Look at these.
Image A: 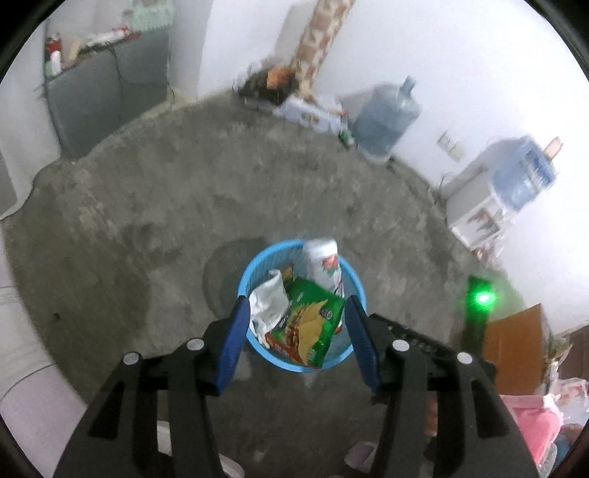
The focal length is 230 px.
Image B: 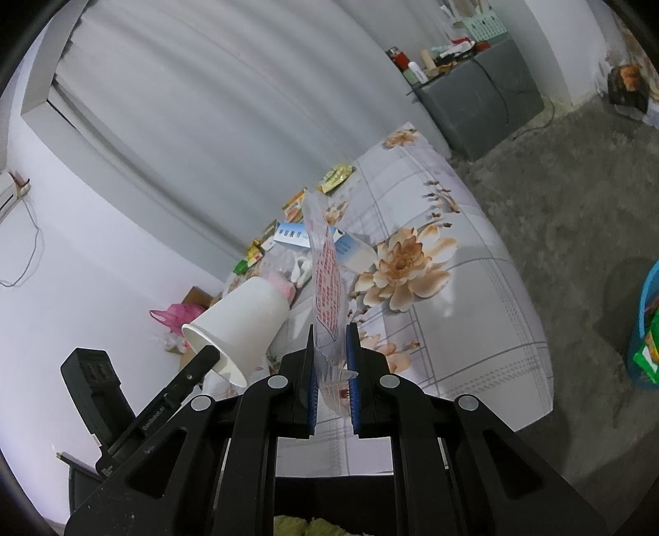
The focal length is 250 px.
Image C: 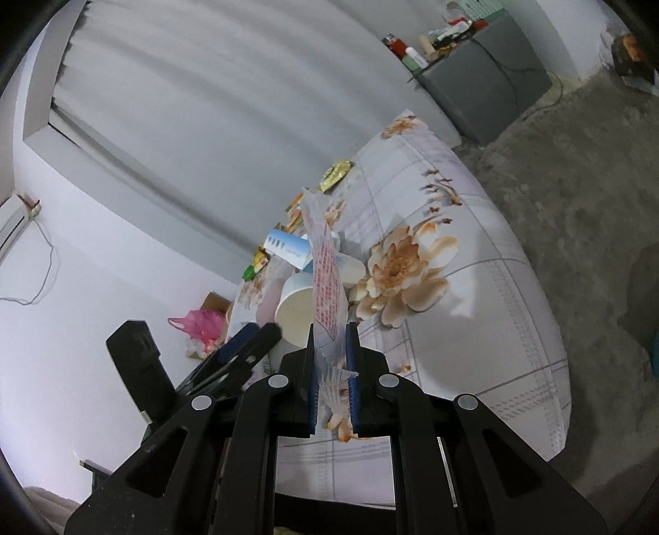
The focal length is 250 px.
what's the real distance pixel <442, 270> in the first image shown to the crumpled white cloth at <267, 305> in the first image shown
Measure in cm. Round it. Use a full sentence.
The crumpled white cloth at <267, 305> in the first image shown lies at a distance from pixel <442, 270> in the first image shown of about 86 cm.

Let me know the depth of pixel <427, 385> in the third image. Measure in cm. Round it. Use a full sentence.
Measured from the camera, pixel <427, 385> in the third image is 15 cm away.

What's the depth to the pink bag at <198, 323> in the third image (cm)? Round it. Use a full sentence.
Looking through the camera, the pink bag at <198, 323> in the third image is about 133 cm away.

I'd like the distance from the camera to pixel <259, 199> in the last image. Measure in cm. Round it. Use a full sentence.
The camera is separated from pixel <259, 199> in the last image by 120 cm.

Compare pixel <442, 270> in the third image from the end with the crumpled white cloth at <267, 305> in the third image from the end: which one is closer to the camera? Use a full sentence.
Measured from the camera, the closer of pixel <442, 270> in the third image from the end and the crumpled white cloth at <267, 305> in the third image from the end is the crumpled white cloth at <267, 305> in the third image from the end.

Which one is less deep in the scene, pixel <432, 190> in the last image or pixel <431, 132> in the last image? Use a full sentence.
Of the two, pixel <432, 190> in the last image and pixel <431, 132> in the last image, the one nearest the camera is pixel <432, 190> in the last image.

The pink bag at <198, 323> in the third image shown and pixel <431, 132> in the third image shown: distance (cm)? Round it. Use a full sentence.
The straight-line distance between the pink bag at <198, 323> in the third image shown and pixel <431, 132> in the third image shown is 149 cm.

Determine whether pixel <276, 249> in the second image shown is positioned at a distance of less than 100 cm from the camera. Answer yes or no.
Yes

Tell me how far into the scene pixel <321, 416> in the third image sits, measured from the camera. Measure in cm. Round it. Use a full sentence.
The distance from the camera to pixel <321, 416> in the third image comes out to 22 cm.

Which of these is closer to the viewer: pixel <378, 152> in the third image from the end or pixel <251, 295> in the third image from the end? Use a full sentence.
Of pixel <378, 152> in the third image from the end and pixel <251, 295> in the third image from the end, the camera is closer to pixel <251, 295> in the third image from the end.

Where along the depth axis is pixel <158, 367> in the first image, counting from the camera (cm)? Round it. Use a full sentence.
Pixel <158, 367> in the first image lies at roughly 7 cm from the camera.

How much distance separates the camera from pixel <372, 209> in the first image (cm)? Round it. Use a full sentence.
Seen from the camera, pixel <372, 209> in the first image lies at a depth of 87 cm.

